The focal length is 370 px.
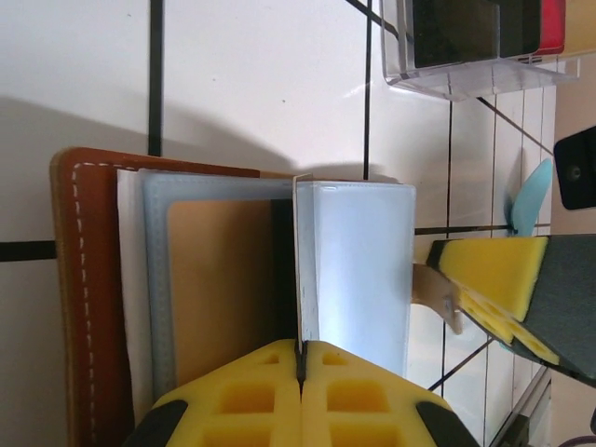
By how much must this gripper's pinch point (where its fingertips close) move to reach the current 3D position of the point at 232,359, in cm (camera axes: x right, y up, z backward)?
(-1.8, 0.0, 0.0)

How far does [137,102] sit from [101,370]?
0.204 feet

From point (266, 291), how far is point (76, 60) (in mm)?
73

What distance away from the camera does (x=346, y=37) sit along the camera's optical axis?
0.505ft

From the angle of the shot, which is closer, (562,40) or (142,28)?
(142,28)

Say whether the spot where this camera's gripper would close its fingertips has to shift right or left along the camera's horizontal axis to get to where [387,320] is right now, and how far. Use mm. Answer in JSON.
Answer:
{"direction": "right", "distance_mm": 39}

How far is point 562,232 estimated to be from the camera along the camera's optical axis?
551 millimetres

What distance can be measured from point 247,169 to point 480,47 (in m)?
0.128

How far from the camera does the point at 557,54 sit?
0.193 m

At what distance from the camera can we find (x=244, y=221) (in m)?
0.099

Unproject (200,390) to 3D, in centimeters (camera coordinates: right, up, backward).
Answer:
(-1.7, -3.0, -6.7)

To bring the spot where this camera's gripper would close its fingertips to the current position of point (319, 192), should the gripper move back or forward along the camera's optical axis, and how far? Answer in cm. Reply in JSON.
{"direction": "forward", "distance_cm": 3.5}

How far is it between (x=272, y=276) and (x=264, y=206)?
0.067ft

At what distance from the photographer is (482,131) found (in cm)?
28.7

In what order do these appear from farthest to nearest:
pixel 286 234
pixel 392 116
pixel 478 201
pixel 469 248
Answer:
pixel 478 201
pixel 392 116
pixel 469 248
pixel 286 234

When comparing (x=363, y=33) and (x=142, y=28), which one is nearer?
(x=142, y=28)

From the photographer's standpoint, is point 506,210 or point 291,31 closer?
point 291,31

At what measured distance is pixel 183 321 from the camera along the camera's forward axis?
0.274 feet

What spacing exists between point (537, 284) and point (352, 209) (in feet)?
0.255

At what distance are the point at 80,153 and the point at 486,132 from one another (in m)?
0.303

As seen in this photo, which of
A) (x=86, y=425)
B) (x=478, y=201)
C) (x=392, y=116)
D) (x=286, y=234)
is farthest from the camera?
(x=478, y=201)

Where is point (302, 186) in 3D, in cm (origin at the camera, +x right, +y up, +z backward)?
(0.2, 1.3, -11.9)

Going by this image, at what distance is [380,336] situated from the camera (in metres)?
0.158

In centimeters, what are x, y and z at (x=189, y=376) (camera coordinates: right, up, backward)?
(-2.4, -3.5, -8.4)

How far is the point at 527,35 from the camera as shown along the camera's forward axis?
0.164 m

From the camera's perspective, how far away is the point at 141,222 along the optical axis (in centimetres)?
7.6

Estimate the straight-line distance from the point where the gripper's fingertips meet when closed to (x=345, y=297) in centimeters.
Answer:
5.0
